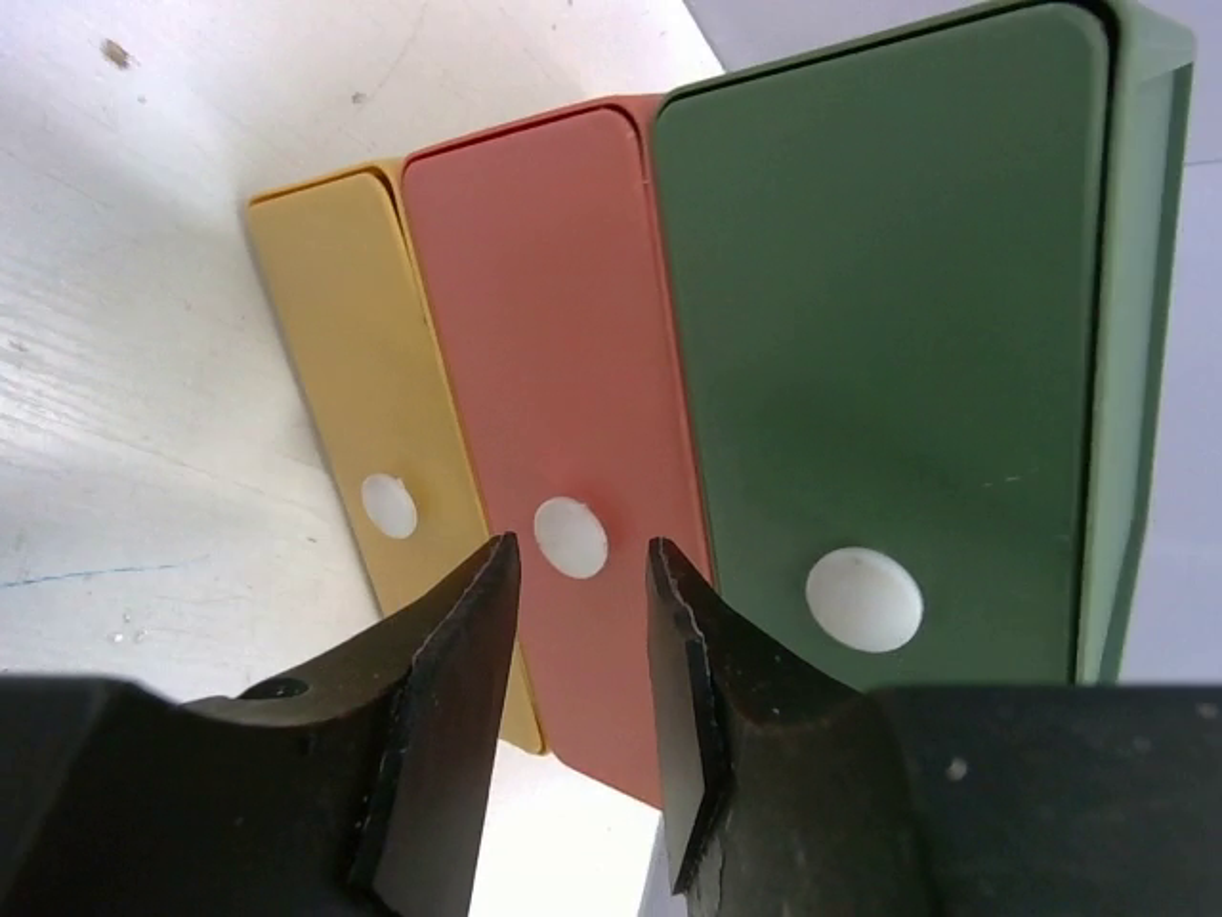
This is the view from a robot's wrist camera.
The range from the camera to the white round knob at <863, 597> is 5.5 in.
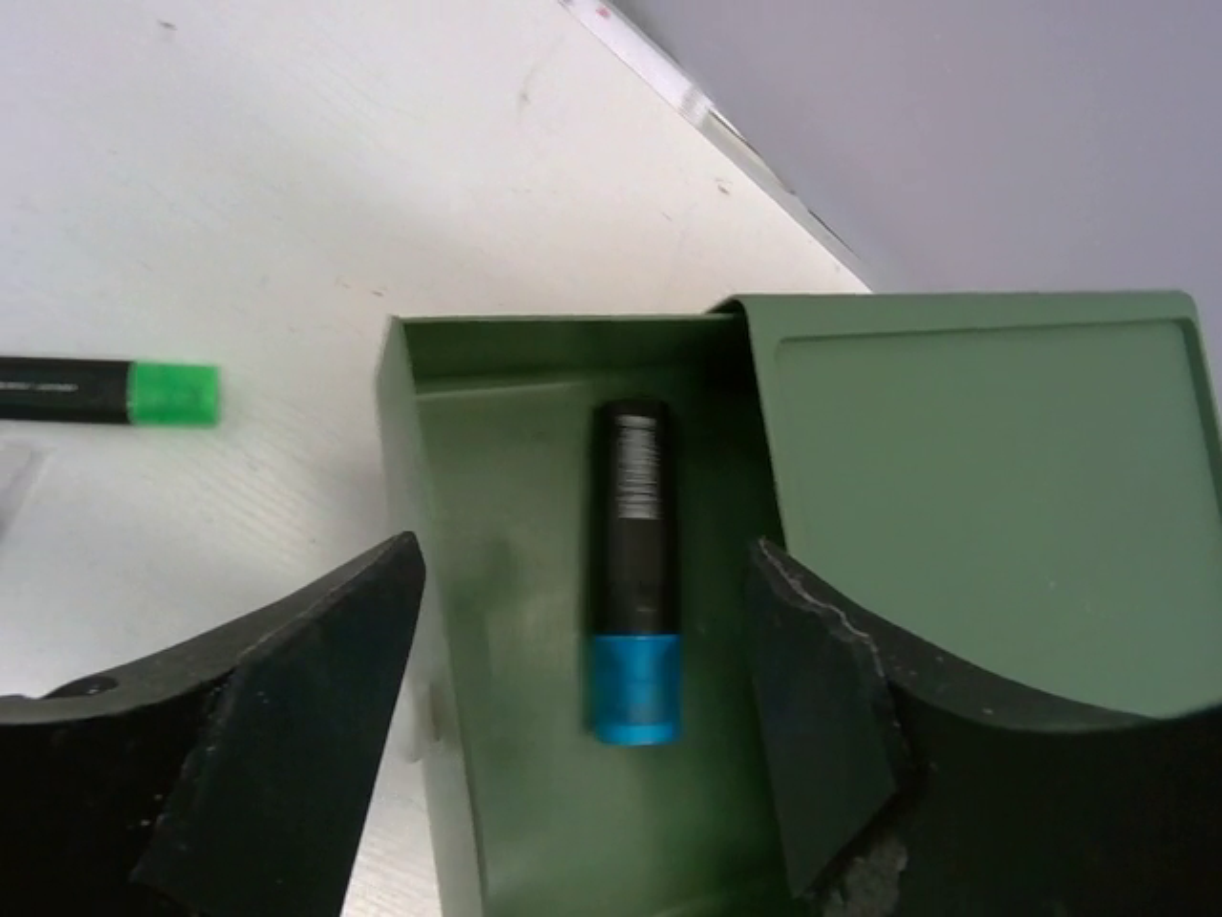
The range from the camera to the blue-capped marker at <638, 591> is 9.2 in.
